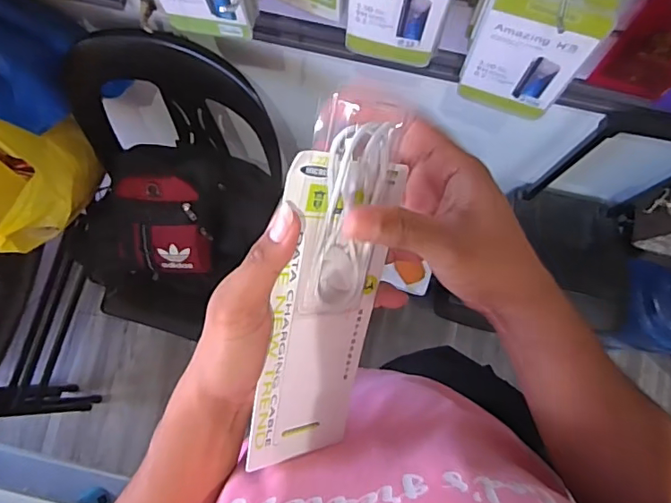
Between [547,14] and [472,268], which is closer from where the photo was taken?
[472,268]

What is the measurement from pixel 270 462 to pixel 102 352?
1.280m

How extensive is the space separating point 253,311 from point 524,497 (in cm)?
17.7

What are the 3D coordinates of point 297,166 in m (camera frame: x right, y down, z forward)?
(-0.021, -0.046, 0.282)

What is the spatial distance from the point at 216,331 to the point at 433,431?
169 millimetres

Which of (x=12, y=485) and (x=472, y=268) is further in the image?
(x=12, y=485)

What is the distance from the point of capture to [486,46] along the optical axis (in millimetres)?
457

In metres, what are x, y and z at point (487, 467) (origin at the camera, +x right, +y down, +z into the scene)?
(0.090, 0.128, 0.295)

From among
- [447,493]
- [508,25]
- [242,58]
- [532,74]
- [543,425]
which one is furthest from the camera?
[242,58]

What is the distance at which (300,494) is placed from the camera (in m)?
0.293

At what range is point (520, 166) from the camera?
1000 millimetres

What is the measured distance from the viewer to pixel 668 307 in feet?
3.518

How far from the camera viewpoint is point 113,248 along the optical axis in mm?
1049

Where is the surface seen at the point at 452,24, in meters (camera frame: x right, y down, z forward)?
(0.127, -0.246, 0.567)

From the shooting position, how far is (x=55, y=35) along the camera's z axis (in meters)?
0.778

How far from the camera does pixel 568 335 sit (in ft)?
1.030

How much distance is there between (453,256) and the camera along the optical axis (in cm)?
28.4

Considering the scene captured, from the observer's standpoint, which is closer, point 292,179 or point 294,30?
point 292,179

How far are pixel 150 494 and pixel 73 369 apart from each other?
4.101ft

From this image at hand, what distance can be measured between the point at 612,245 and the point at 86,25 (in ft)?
3.476

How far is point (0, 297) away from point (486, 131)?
1.055 metres

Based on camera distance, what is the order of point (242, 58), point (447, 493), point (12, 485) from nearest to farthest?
point (447, 493), point (242, 58), point (12, 485)

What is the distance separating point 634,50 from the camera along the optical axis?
0.553 metres
